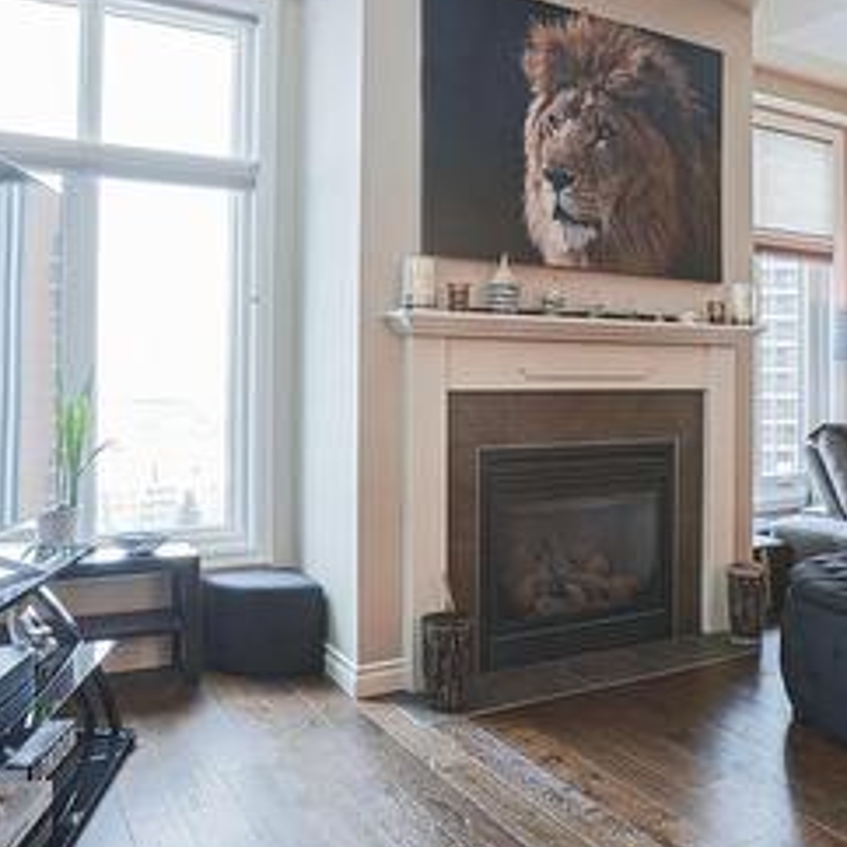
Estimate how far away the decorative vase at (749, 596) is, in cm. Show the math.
Endpoints: (746, 562), (749, 640)
Actual size: about 34.2 cm
Size in the image = sqrt((749 - 746)^2 + (640 - 562)^2) = 78 px
Focal length: about 920 px
Distance from the camera = focal length * actual size / size in the image = 920 * 34.2 / 78 = 403.4 cm
